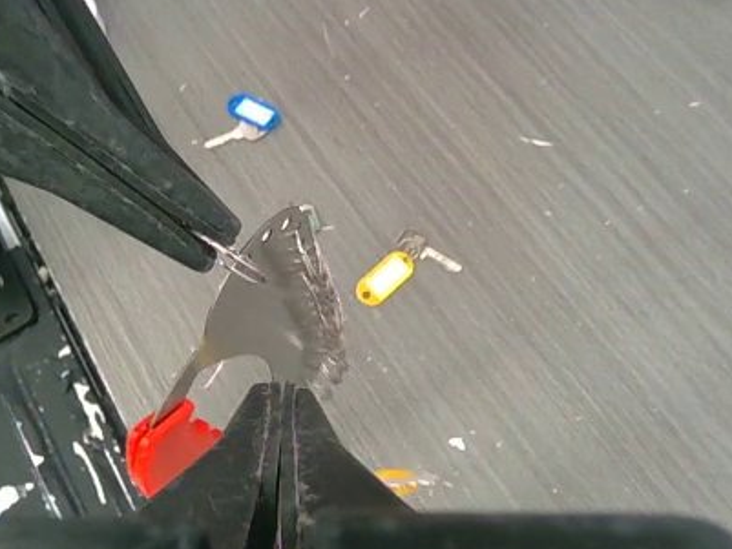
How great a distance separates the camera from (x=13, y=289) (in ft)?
1.715

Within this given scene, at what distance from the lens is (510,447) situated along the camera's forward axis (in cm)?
48.1

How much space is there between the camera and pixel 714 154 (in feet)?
1.844

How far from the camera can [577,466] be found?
476mm

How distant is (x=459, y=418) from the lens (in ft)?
1.604

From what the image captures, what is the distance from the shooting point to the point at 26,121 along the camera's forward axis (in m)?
0.126

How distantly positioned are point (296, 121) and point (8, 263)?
0.254m

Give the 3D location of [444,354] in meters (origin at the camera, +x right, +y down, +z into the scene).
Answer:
(0.054, 0.056, 0.506)

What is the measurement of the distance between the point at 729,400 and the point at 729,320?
0.056 meters

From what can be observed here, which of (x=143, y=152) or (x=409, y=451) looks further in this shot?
(x=409, y=451)

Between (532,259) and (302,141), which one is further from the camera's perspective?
(302,141)

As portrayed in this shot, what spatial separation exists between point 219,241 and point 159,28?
0.534m

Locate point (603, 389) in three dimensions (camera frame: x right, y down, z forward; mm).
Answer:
(158, 78, 495)

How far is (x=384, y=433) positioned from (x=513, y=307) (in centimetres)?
12.9

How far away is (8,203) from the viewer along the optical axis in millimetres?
566

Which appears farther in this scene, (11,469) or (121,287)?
(121,287)

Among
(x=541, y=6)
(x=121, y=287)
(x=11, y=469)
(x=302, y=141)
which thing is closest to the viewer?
(x=11, y=469)

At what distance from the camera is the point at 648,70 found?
59.3cm

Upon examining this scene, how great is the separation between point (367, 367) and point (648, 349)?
0.191 metres

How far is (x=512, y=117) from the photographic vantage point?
0.579m

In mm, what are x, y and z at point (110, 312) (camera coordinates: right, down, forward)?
(-192, 29, 523)

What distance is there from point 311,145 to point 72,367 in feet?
0.826

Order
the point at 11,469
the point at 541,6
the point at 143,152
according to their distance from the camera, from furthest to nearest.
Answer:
the point at 541,6
the point at 11,469
the point at 143,152
